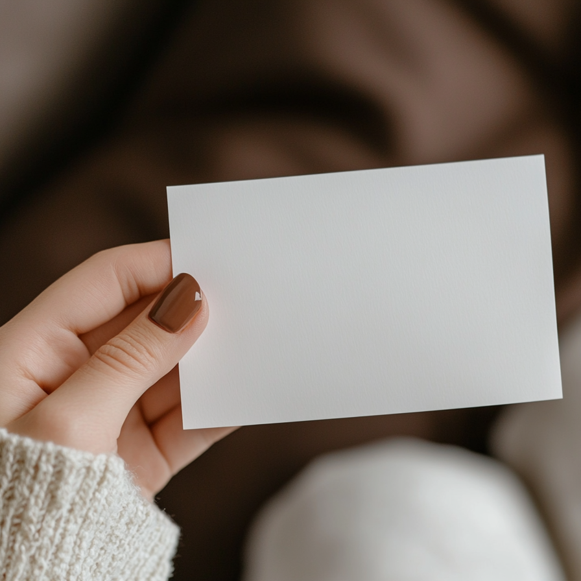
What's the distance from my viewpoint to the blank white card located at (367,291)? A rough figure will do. 9 in.
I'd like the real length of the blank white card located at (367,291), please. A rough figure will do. 4 in.
